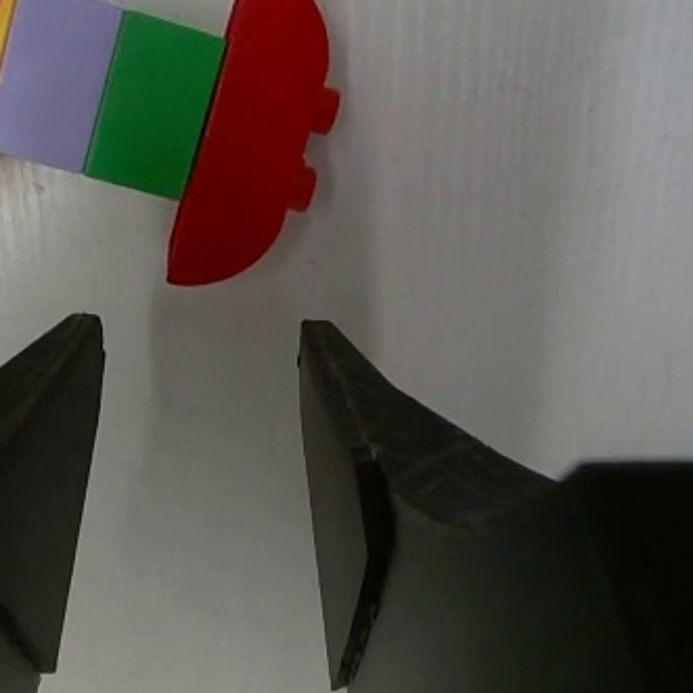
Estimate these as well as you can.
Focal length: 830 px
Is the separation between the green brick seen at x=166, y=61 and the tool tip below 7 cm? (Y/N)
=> Y
